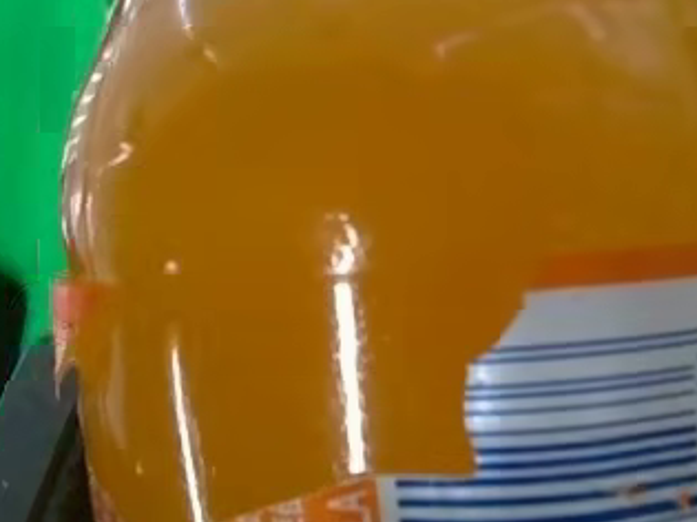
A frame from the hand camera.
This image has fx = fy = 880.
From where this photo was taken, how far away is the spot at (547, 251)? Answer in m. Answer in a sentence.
The spot at (547, 251) lies at roughly 0.056 m from the camera.
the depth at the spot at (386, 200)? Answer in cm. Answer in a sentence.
From where the picture was taken, the spot at (386, 200) is about 5.6 cm away.
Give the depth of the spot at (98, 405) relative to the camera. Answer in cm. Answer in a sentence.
The camera sees the spot at (98, 405) at a depth of 6.4 cm.
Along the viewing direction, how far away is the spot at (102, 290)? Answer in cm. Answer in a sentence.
From where the picture was taken, the spot at (102, 290) is about 6.4 cm away.
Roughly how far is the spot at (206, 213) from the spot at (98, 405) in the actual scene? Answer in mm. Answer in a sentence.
In the real scene, the spot at (206, 213) and the spot at (98, 405) are separated by 17 mm, point to point.
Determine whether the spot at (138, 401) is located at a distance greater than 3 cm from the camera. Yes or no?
yes
